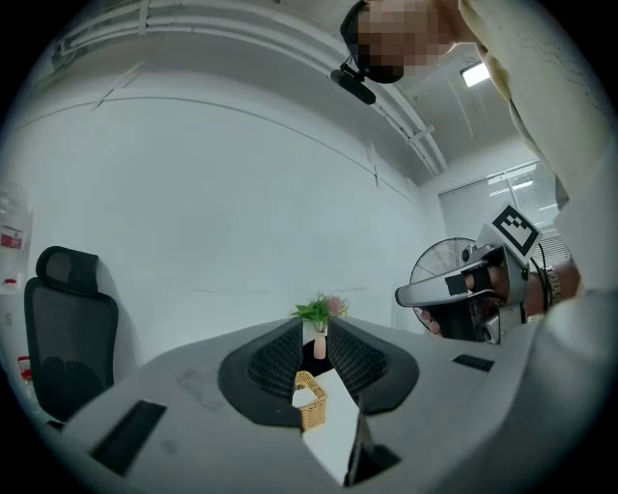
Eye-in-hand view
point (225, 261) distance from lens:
57 cm
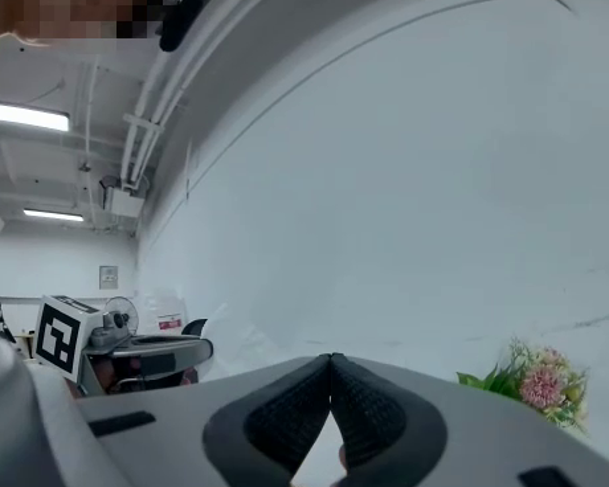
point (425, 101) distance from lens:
43 cm
